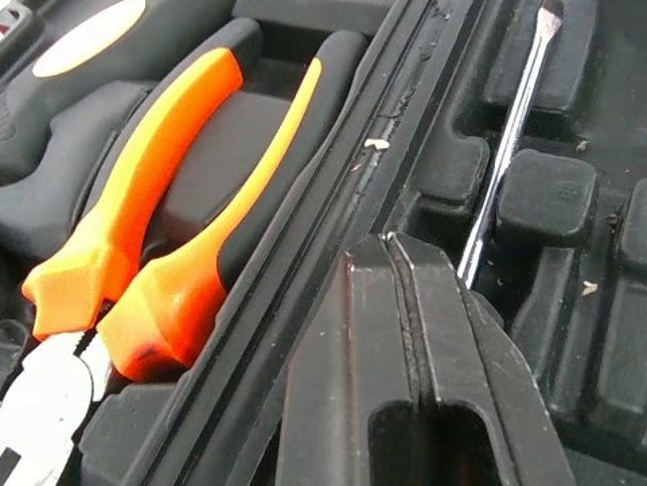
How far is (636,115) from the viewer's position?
0.397 feet

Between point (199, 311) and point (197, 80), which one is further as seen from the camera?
point (197, 80)

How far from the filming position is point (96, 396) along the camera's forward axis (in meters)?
0.101

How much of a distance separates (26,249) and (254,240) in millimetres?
60

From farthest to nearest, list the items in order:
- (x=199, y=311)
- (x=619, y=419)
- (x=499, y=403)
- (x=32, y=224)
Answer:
(x=32, y=224)
(x=199, y=311)
(x=619, y=419)
(x=499, y=403)

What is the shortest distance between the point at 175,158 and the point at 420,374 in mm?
93

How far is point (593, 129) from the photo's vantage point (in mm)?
120

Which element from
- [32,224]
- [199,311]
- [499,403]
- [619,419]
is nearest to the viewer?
[499,403]

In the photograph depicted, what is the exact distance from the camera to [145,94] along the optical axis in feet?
0.467

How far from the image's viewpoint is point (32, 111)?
5.72 inches

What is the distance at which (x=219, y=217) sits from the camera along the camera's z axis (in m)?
0.114

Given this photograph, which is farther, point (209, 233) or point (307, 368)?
point (209, 233)

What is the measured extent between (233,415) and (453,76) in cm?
8.9

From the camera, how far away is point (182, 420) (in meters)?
0.091

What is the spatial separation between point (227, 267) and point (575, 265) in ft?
0.218

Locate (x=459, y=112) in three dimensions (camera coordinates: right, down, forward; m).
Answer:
(0.031, -0.030, 0.118)

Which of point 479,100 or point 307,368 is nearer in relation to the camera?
point 307,368

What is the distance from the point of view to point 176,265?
4.23 inches

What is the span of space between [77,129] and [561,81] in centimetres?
12.2

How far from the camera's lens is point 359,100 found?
4.68 inches

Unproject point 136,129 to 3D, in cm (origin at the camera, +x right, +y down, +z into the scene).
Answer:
(-4.6, -2.8, 13.1)

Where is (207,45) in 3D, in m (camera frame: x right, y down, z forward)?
(-0.032, -0.055, 0.147)

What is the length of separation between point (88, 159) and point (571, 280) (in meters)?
0.113
